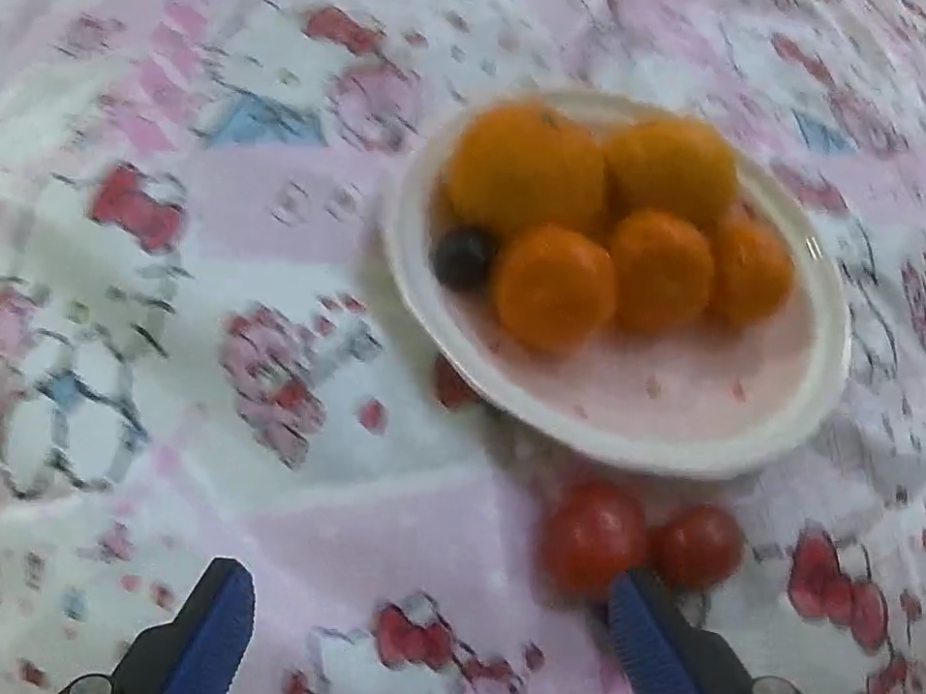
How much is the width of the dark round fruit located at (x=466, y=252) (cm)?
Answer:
2.2 cm.
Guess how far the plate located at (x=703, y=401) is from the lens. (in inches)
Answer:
8.3 in.
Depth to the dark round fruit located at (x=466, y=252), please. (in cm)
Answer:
20.9 cm.
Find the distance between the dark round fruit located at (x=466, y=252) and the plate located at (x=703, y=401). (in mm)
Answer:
105 mm.
